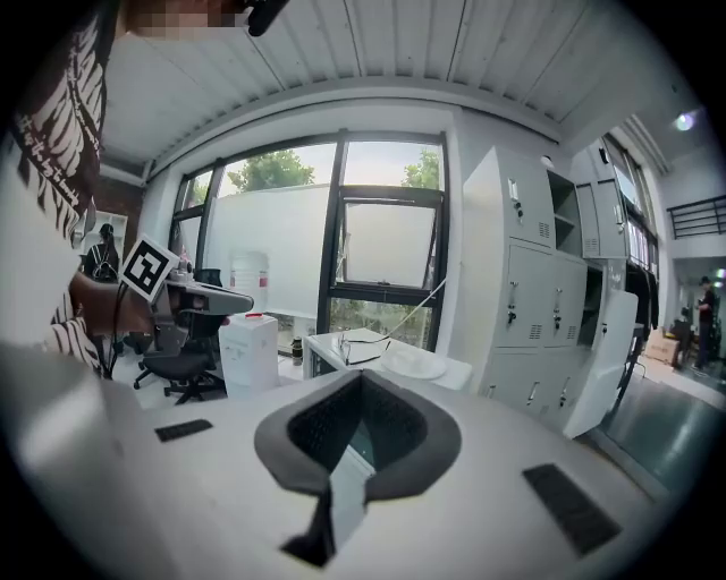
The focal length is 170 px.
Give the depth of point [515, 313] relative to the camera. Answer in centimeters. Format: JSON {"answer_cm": 55.2}
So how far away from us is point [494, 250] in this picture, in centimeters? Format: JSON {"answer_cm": 61.5}
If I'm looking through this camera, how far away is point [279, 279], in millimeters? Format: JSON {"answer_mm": 1473}
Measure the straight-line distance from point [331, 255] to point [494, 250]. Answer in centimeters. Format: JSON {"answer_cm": 108.6}
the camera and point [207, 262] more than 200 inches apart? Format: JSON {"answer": false}
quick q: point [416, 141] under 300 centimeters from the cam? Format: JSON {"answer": true}
